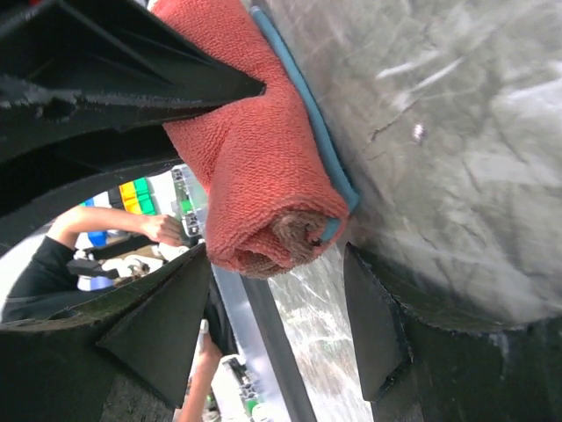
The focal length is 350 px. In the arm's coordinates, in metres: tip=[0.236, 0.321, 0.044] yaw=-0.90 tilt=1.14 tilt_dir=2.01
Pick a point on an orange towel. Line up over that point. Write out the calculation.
Orange towel: at (250, 151)
Spot straight below the gripper: (338, 231)
Offset right in the picture ≈ -0.007 m
Offset up in the picture ≈ 0.048 m
Picture right, in the arm's axes = (cos(yaw), sin(yaw)) = (cos(-0.90), sin(-0.90)) = (0.622, -0.783)
Picture up, in the arm's axes = (-sin(yaw), cos(yaw)) = (0.783, 0.622)
Move = offset right · picture right + offset up · picture up = -0.007 · (0.622, -0.783) + 0.048 · (0.783, 0.622) = (0.033, 0.035) m
New position = tip + move = (0.236, 0.321) + (0.033, 0.035) = (0.269, 0.356) m
Distance to move = √(0.033² + 0.035²) = 0.048 m
Lined up before the move (within 0.02 m)? 0.048 ≥ 0.02, so no
